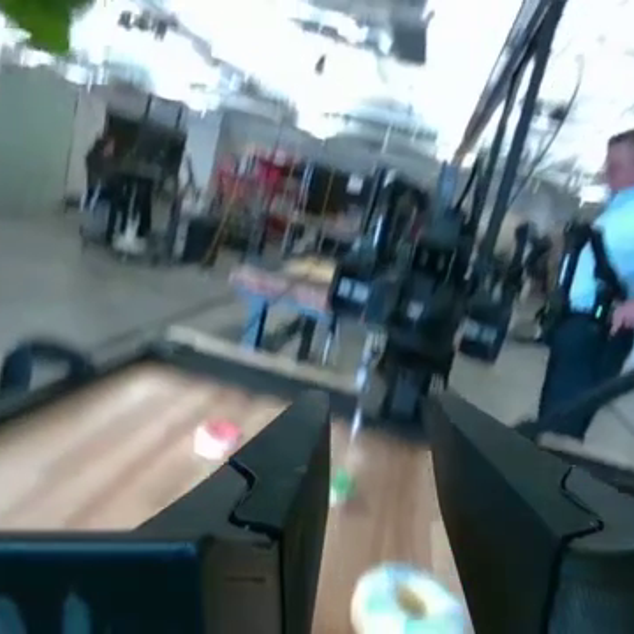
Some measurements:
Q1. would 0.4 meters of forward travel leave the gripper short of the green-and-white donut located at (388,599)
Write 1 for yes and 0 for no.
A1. 0

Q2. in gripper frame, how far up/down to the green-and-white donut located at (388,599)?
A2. down by 0.251 meters

